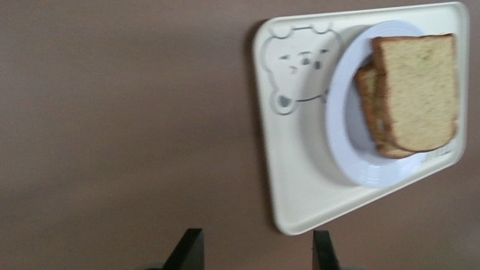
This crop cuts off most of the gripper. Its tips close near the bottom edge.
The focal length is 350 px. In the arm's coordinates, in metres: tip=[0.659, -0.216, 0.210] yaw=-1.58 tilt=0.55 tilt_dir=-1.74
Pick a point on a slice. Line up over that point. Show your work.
Slice: pixel (422, 89)
Spot straight below the gripper: (157, 161)
Gap right in the picture ≈ 0.326 m
Gap up in the picture ≈ 0.057 m
Picture right, in the arm's axes = (cos(yaw), sin(yaw)) = (cos(-1.58), sin(-1.58)) = (-0.009, -1.000)
Picture up, in the arm's axes = (-sin(yaw), cos(yaw)) = (1.000, -0.009)
Move = gap right × picture right + gap up × picture up = 0.326 × (-0.009, -1.000) + 0.057 × (1.000, -0.009) = (0.054, -0.327) m
Goal = tip + move = (0.659, -0.216) + (0.054, -0.327) = (0.713, -0.543) m
Distance to move = √(0.054² + (-0.327)²) = 0.331 m
Lined up to begin with (within 0.02 m)? 0.331 ≥ 0.02, so no
